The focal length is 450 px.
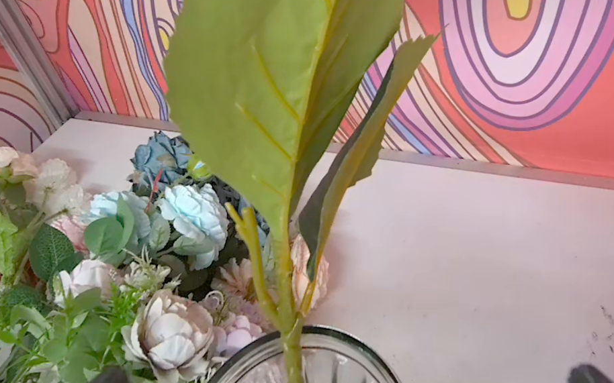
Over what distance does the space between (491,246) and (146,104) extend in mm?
585

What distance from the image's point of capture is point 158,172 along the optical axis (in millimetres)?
502

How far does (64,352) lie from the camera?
1.206 feet

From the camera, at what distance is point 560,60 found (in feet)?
1.500

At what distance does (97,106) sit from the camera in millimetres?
828

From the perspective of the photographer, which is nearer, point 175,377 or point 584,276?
point 175,377

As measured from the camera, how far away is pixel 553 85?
480 millimetres

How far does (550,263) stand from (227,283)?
32.4 centimetres

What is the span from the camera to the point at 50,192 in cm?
64.7

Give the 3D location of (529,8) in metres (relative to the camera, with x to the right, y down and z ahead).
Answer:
(0.233, -0.180, 0.436)

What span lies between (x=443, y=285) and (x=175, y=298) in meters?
0.254

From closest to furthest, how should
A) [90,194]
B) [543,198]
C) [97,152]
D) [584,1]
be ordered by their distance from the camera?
1. [584,1]
2. [543,198]
3. [90,194]
4. [97,152]

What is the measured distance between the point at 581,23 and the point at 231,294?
0.434 m

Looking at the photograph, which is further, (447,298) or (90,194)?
(90,194)

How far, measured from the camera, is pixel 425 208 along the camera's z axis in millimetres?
529

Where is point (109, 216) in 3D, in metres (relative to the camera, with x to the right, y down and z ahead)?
(-0.175, 0.018, 0.429)

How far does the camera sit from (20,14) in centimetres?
73.5

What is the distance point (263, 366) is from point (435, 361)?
252mm

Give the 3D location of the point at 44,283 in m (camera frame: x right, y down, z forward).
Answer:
(-0.250, 0.079, 0.472)

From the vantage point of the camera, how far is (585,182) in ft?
1.681

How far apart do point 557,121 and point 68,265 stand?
0.534 m

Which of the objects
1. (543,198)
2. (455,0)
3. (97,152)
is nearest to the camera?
(455,0)

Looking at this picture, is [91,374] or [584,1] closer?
[91,374]
